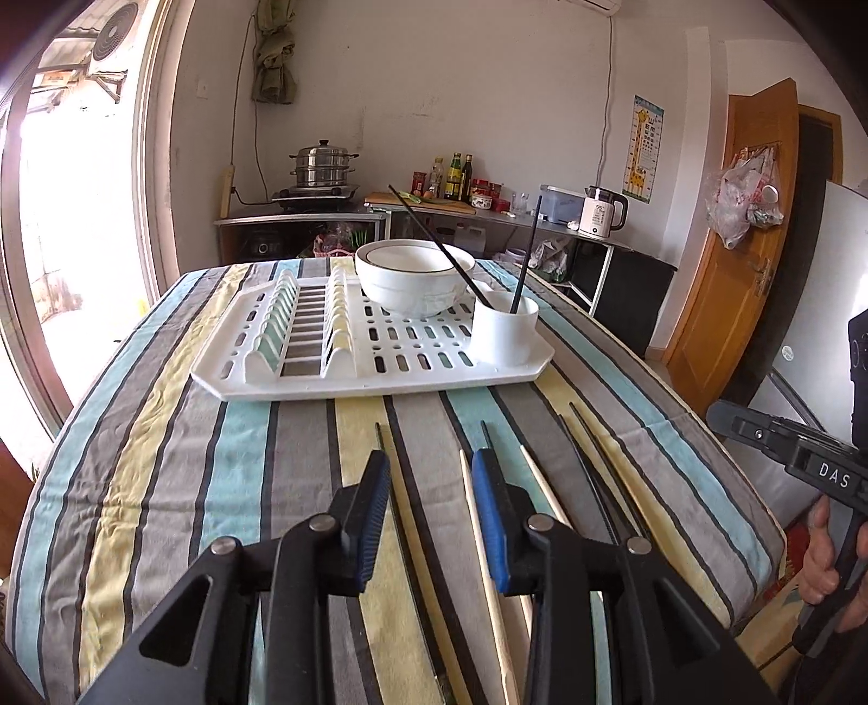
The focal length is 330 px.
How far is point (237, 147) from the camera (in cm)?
103.6
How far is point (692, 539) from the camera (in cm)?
18.7
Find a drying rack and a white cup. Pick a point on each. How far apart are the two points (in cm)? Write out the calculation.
Drying rack: at (287, 339), depth ≈ 35.0 cm
White cup: at (502, 336), depth ≈ 32.4 cm
Difference in the image plane ≈ 23.0 cm
Depth difference = 35.0 - 32.4 = 2.6 cm
Distance = √(difference in the image plane² + depth difference²) = √(23.0² + 2.6²) = 23.1 cm
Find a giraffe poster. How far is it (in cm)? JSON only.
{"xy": [646, 133], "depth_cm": 125.9}
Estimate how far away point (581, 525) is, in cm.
20.6
